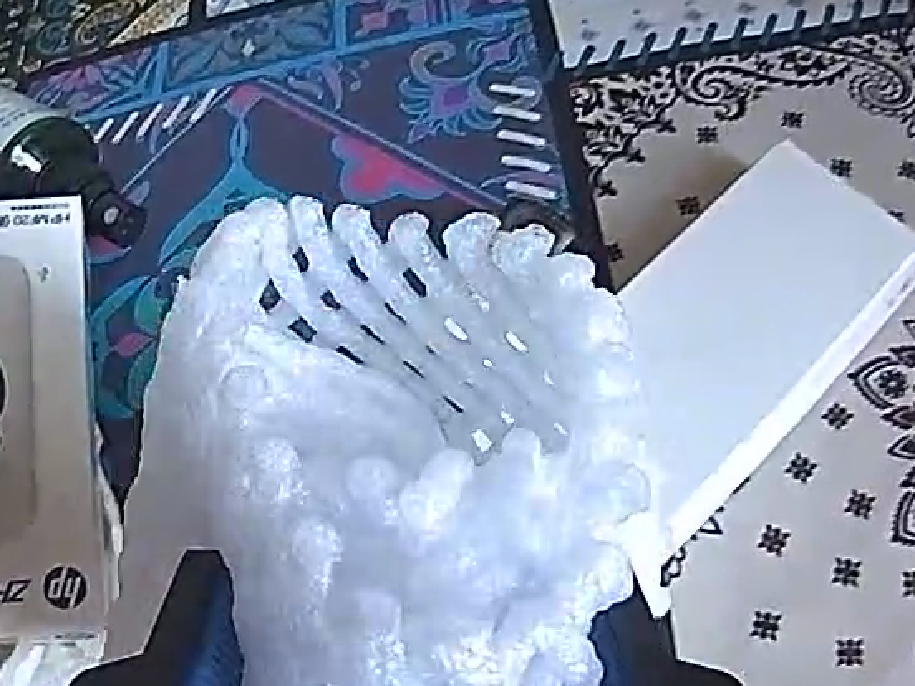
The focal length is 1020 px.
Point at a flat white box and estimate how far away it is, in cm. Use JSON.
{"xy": [773, 330], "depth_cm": 22.7}
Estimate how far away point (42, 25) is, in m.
0.40
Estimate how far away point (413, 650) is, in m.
0.11
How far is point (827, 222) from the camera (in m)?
0.24
